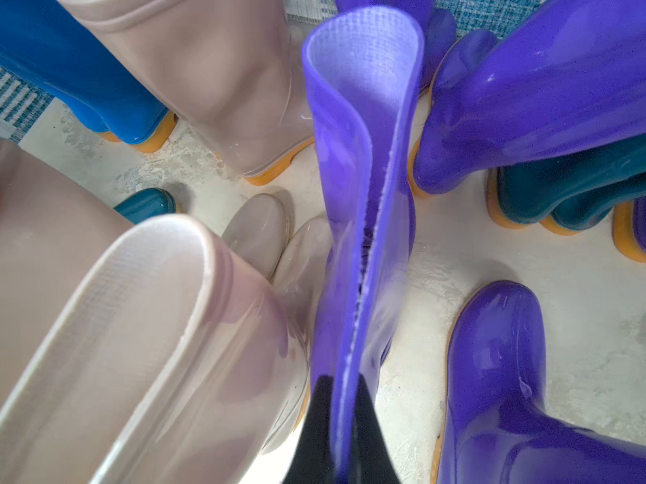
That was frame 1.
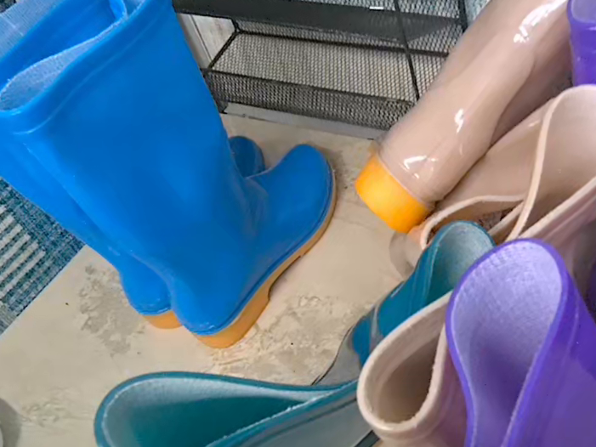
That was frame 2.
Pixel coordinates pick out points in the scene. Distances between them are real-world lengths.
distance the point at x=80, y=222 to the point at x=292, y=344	19.9 centimetres
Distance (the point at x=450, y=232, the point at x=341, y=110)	51.6 centimetres
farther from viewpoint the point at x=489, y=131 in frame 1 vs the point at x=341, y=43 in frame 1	The point at x=489, y=131 in frame 1
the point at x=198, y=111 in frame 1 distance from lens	26.0 centimetres
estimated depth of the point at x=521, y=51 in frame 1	19.6 centimetres
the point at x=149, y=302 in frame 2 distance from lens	57.0 centimetres
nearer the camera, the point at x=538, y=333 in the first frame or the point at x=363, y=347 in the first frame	The point at x=363, y=347 in the first frame
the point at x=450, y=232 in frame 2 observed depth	24.6 centimetres
